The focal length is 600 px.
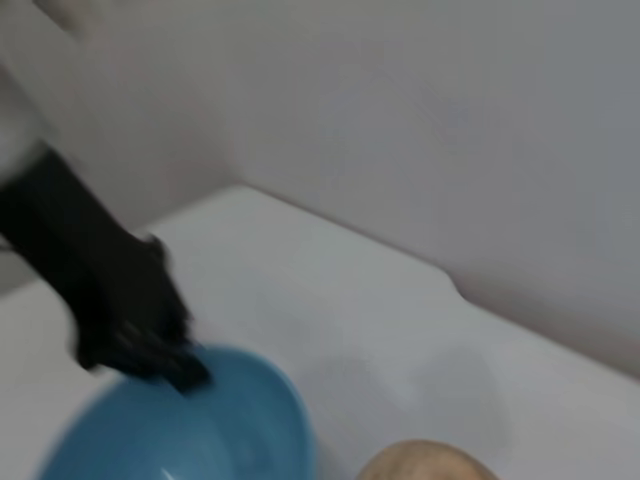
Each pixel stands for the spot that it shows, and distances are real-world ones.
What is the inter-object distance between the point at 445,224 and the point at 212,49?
37.2 cm

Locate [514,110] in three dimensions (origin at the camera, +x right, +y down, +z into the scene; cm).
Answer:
(13.7, -9.6, 44.5)

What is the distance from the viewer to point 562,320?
0.519 meters

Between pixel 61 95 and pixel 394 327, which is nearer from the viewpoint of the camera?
pixel 394 327

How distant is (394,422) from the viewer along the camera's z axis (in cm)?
46.1

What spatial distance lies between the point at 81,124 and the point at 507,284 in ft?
2.672

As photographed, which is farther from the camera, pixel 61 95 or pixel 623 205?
pixel 61 95

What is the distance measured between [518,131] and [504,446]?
0.226 meters

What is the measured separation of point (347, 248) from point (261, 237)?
0.128 m

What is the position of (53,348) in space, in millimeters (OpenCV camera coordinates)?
(-286, 112, 640)

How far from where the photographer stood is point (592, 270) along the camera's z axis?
46.6 cm

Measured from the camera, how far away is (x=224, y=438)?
1.472 ft

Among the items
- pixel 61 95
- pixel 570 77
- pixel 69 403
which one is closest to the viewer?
pixel 570 77

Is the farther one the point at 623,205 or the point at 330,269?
the point at 330,269

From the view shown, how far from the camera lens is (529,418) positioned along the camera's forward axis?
17.35 inches

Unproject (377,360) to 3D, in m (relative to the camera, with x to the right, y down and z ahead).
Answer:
(0.044, 0.103, 0.526)

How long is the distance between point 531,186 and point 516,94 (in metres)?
0.073

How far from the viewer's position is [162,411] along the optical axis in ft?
1.466

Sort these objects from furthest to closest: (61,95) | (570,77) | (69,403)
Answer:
(61,95) > (69,403) > (570,77)

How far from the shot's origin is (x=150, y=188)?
3.498 feet

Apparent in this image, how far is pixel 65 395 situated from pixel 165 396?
17.7cm

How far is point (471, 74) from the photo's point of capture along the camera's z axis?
460 millimetres

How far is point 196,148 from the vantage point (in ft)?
3.000
